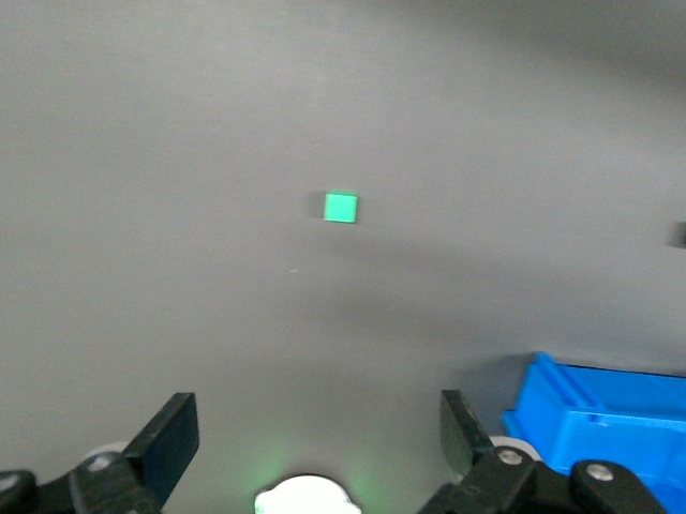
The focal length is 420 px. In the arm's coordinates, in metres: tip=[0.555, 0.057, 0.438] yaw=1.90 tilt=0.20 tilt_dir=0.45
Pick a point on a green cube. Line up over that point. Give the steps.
Green cube: pixel (341, 203)
Where the gripper would land: (330, 221)
Gap right in the picture ≈ 0.014 m
Gap up in the picture ≈ 0.024 m
Picture right, in the arm's axes = (cos(yaw), sin(yaw)) = (cos(1.90), sin(1.90)) = (-0.323, 0.946)
Picture up, in the arm's axes = (-sin(yaw), cos(yaw)) = (-0.946, -0.323)
Move = gap right × picture right + gap up × picture up = 0.014 × (-0.323, 0.946) + 0.024 × (-0.946, -0.323) = (-0.027, 0.005) m
Goal = tip + move = (0.555, 0.057) + (-0.027, 0.005) = (0.528, 0.062) m
Distance to move = √((-0.027)² + 0.005²) = 0.027 m
Already lined up (within 0.02 m)? 0.027 ≥ 0.02, so no
